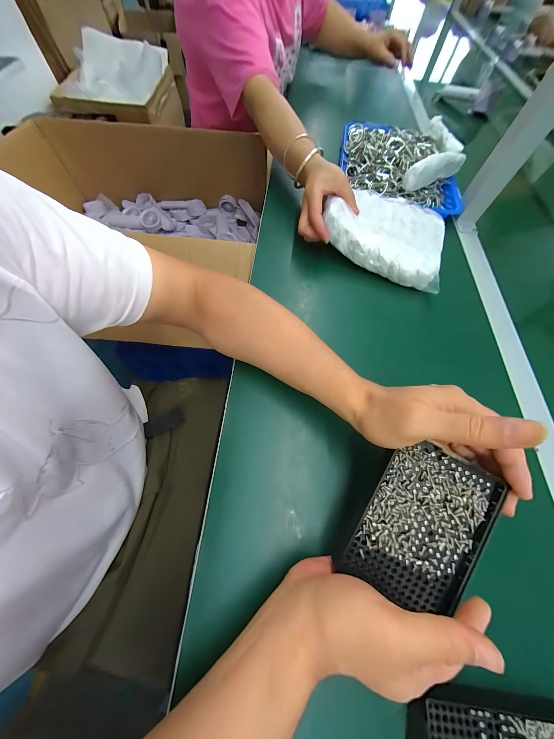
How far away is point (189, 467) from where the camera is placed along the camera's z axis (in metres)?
0.421

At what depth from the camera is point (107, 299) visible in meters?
0.220

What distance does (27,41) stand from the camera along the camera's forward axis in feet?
3.315

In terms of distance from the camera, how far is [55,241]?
0.607 ft

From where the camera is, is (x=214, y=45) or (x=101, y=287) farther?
(x=214, y=45)

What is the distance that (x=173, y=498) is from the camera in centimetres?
39.4

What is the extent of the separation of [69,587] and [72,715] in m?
0.666

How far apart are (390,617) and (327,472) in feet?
0.450

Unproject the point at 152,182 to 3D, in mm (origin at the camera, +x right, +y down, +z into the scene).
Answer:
(-454, -684, 867)

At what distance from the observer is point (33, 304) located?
0.182 metres

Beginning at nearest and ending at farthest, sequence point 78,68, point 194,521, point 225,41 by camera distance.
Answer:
point 194,521
point 225,41
point 78,68

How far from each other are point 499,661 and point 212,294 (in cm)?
36.6

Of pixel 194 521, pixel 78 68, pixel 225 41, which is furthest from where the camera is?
pixel 78 68

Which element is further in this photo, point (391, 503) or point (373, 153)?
point (373, 153)

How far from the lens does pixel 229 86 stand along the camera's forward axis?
0.496m

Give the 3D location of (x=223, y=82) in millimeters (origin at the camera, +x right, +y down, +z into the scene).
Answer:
(-118, -630, 521)

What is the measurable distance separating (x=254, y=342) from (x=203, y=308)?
0.250 ft

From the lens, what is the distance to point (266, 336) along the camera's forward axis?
0.269m

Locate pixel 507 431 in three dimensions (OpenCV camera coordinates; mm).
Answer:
(140, 38, 145)

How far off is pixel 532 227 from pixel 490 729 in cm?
138.5

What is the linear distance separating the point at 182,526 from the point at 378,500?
31.6 centimetres

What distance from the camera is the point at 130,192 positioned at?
35.03 inches

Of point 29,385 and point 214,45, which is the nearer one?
point 29,385
